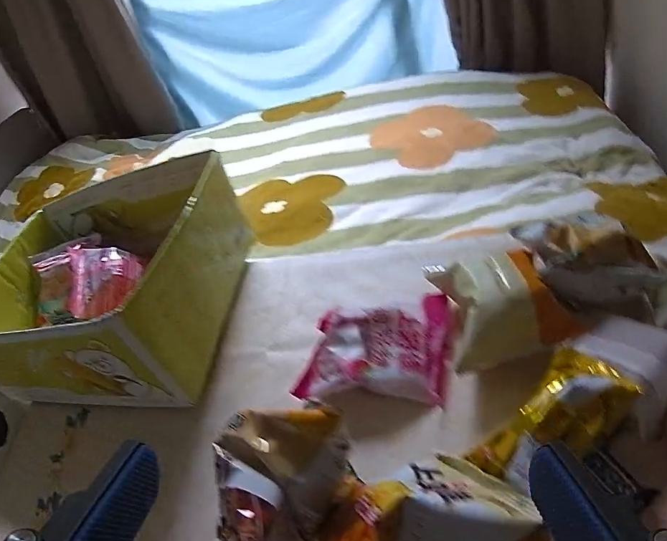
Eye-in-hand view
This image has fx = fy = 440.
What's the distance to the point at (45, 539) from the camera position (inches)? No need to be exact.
2 inches
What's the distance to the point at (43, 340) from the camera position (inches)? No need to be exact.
12 inches
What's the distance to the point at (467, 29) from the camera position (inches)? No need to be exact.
48 inches
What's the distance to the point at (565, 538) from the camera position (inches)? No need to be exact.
3 inches
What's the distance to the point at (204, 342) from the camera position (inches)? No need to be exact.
15 inches
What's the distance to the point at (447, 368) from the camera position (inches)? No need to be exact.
13 inches
